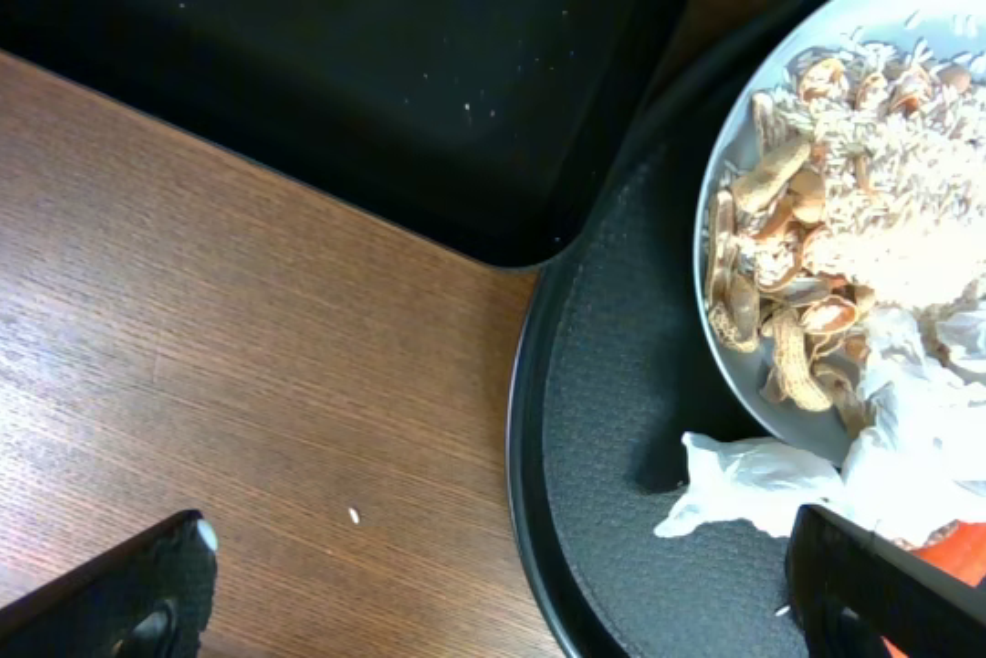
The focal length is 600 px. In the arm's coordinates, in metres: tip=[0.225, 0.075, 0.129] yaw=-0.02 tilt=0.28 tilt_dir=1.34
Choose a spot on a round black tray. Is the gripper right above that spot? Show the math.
Round black tray: at (614, 459)
Going straight down, the gripper lands at: (481, 349)
Error right in the picture ≈ 0.055 m
Error up in the picture ≈ -0.046 m
Picture right, in the arm's axes = (cos(yaw), sin(yaw)) = (cos(-0.02), sin(-0.02)) = (1.000, -0.020)
Picture up, in the arm's axes = (-sin(yaw), cos(yaw)) = (0.020, 1.000)
Move = error right · picture right + error up · picture up = 0.055 · (1.000, -0.020) + (-0.046) · (0.020, 1.000) = (0.054, -0.047) m
Target = tip + move = (0.225, 0.075) + (0.054, -0.047) = (0.279, 0.028) m
Distance to move = √(0.054² + (-0.047)²) = 0.072 m
Lined up (within 0.02 m)? 0.072 ≥ 0.02, so no
